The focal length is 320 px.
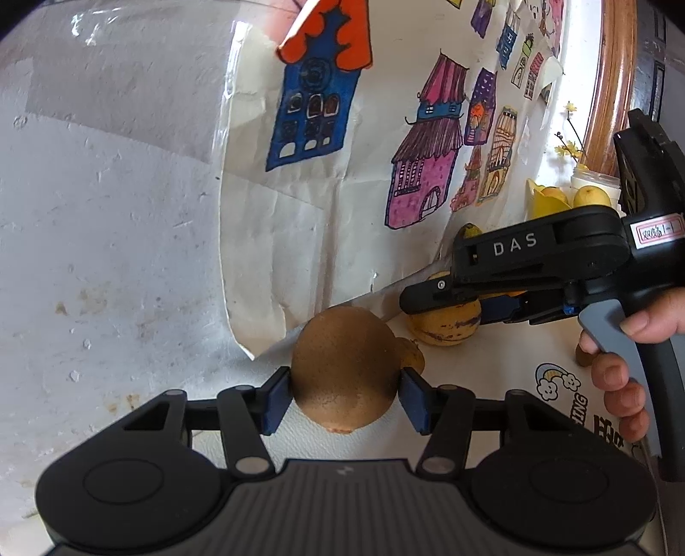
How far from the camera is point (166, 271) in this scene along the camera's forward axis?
0.301ft

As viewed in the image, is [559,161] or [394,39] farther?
[559,161]

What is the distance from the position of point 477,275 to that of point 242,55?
0.123 meters

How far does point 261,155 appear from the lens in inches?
3.73

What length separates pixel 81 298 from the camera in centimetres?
7.1

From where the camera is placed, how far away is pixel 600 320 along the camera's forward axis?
0.395ft

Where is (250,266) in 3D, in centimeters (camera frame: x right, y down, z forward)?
(-3.5, -1.1, 11.4)

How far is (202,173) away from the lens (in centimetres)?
8.5

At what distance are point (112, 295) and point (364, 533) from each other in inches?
3.67

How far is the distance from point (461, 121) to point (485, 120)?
0.149 ft

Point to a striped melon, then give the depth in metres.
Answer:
(445, 329), 0.198 metres

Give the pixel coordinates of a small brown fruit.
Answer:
[413,355]

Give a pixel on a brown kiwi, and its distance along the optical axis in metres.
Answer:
[344, 370], 0.129 metres

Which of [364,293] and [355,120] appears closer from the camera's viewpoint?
[355,120]

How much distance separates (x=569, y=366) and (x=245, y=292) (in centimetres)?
26.4

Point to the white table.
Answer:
(492,385)

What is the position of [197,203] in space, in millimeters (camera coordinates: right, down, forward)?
(-46, -29, 89)

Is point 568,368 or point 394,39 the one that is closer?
point 394,39

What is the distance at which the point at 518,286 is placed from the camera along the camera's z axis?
5.27 inches

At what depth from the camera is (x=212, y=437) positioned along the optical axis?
0.130 meters

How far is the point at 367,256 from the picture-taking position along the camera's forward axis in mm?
169
